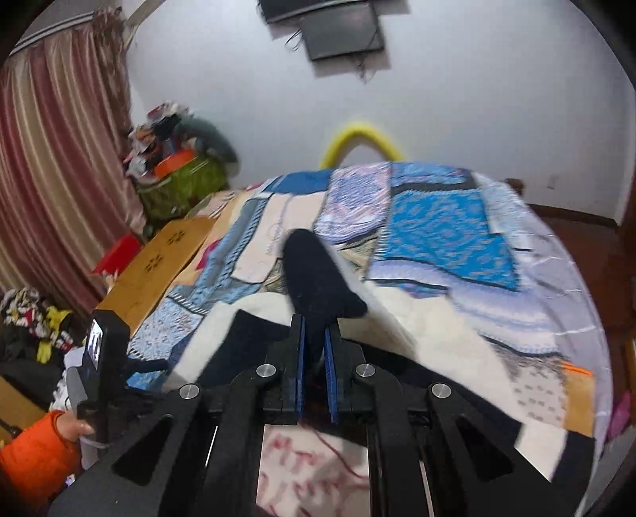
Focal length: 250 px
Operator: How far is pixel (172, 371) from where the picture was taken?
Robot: About 10.7 in.
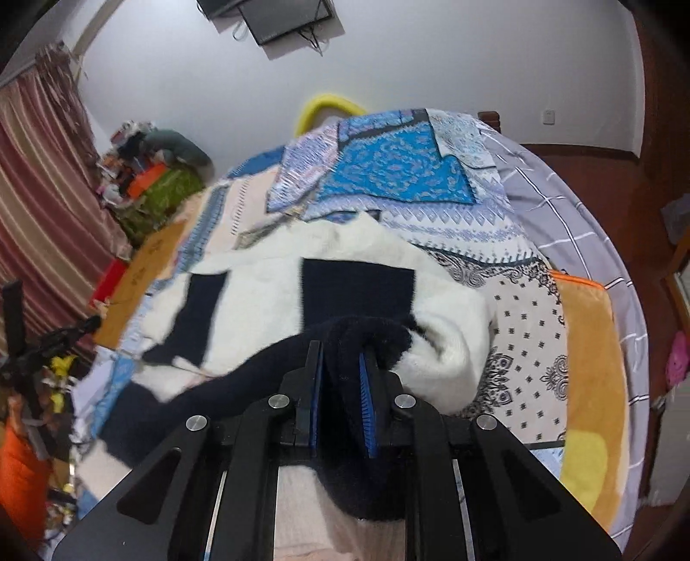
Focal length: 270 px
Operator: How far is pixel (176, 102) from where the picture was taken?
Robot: About 44.9 in.
